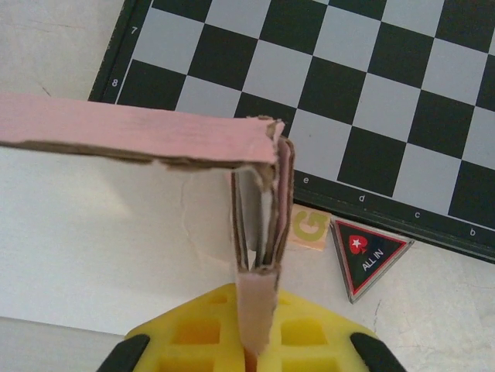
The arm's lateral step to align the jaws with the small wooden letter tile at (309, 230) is 4.7 centimetres to the right.
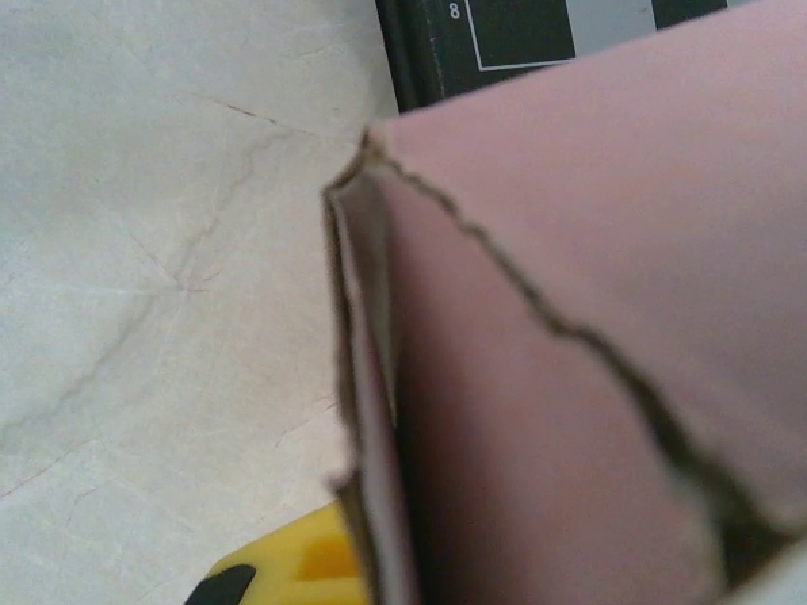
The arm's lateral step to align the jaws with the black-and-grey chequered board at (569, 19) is 5.2 centimetres to the right.
